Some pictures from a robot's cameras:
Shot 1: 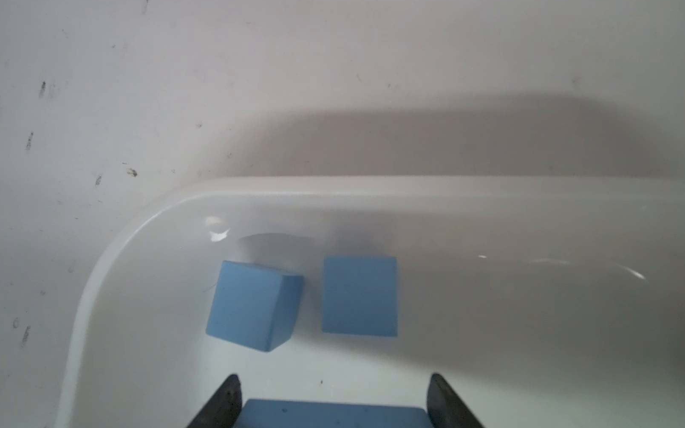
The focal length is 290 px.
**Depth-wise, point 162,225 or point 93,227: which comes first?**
Point 162,225

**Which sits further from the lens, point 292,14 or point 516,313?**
Point 292,14

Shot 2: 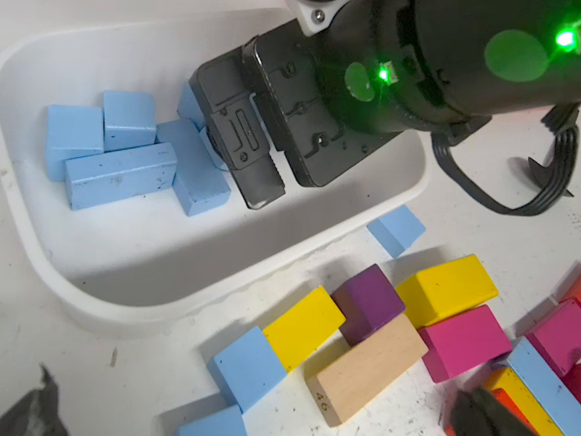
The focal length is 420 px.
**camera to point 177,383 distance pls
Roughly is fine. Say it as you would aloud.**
Two hundred nineteen millimetres

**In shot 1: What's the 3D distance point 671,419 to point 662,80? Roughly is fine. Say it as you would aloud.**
One hundred forty-five millimetres

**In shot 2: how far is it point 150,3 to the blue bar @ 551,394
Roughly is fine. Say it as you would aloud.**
Four hundred three millimetres

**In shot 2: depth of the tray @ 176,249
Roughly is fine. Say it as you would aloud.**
Two hundred fifty millimetres

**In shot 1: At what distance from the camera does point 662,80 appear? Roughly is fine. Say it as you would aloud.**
One hundred forty-eight millimetres

